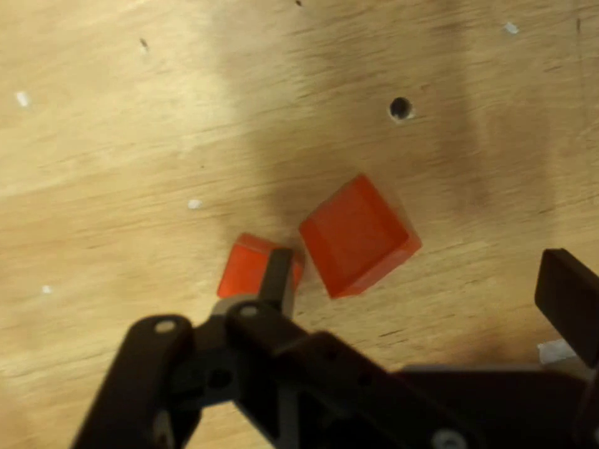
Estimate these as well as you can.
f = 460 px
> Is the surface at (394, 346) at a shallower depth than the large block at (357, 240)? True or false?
false
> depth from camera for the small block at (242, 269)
~20.4 cm
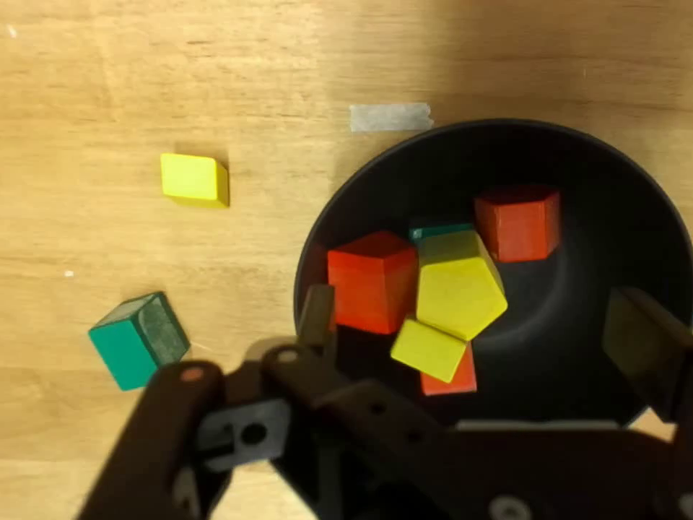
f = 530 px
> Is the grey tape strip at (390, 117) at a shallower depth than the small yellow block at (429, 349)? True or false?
false
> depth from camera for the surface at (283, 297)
~30.8 cm
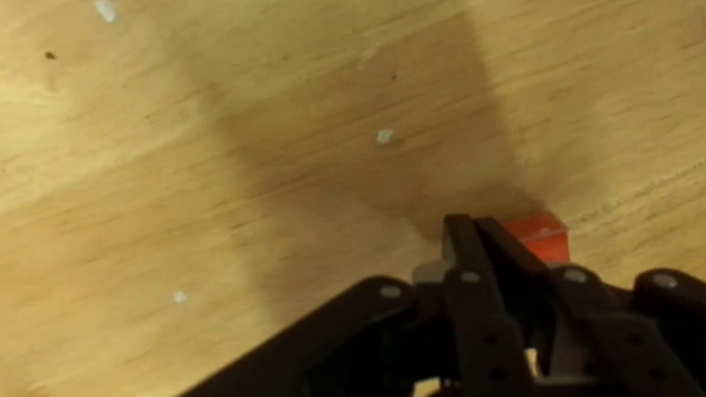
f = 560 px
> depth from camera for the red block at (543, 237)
~17.0 cm
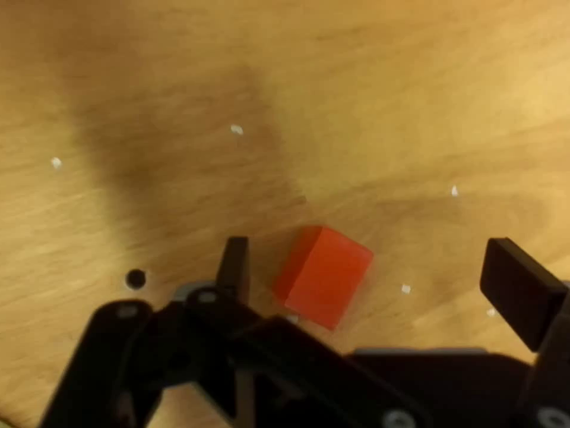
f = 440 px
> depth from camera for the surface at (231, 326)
~10.0 cm
